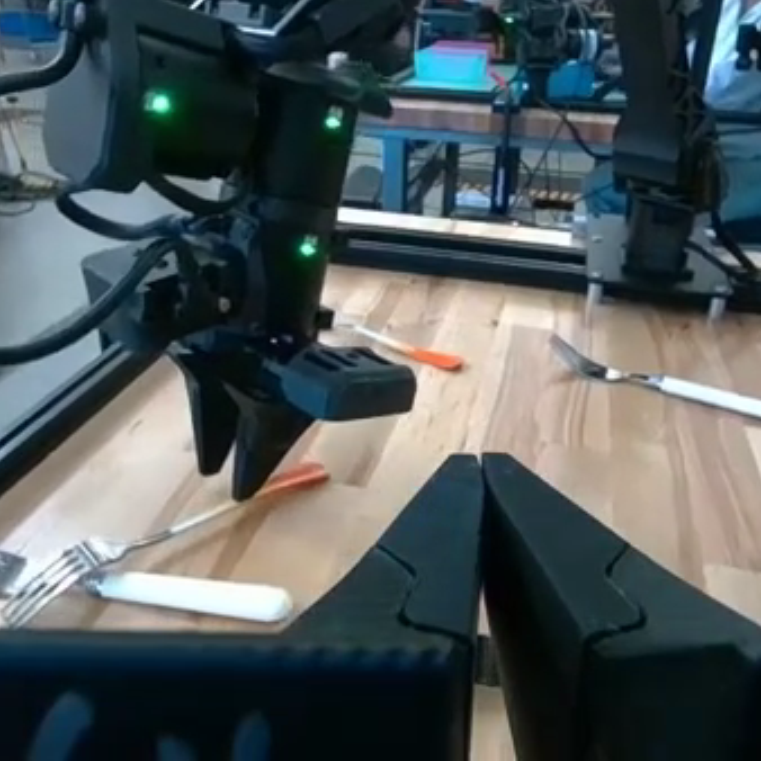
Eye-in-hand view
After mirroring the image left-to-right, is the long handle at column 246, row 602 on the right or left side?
Right.
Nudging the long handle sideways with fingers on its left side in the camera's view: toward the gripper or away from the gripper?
Toward the gripper.
